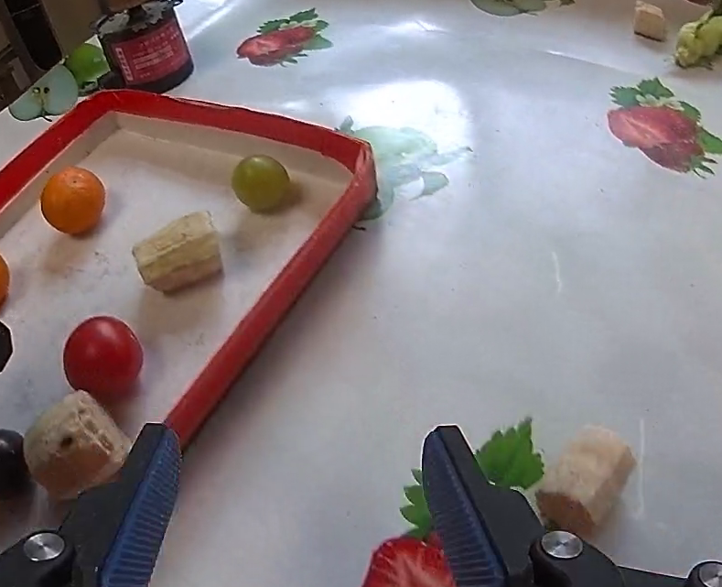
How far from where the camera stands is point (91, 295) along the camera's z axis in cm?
24.4

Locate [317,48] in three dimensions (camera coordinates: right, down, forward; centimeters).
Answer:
(-2.7, -17.1, 36.8)

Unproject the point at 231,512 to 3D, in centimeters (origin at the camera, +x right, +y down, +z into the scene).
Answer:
(-4.3, 7.4, 17.7)

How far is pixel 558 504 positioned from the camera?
15.3 cm

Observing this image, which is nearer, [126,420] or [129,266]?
[126,420]

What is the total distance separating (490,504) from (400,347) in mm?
122

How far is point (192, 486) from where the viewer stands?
0.184 m

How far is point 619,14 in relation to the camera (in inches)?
14.56

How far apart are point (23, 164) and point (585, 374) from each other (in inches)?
12.47

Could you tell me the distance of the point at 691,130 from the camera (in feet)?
0.898

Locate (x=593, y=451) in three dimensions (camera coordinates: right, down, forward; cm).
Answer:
(7.1, 4.7, 15.5)

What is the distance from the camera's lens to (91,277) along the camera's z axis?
0.251m

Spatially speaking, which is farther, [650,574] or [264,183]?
[264,183]

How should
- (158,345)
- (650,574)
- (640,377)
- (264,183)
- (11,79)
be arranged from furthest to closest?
1. (11,79)
2. (264,183)
3. (158,345)
4. (640,377)
5. (650,574)

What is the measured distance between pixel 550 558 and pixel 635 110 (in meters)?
0.288

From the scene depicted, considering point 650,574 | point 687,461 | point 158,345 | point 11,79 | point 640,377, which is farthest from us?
point 11,79

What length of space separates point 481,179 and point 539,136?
49 mm

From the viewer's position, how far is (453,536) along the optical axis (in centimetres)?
9.6

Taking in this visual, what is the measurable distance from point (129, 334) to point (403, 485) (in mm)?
115

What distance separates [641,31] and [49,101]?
44.5 centimetres

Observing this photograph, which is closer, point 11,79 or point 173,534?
point 173,534

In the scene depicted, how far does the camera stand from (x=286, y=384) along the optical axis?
207 millimetres

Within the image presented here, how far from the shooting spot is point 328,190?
10.49 inches
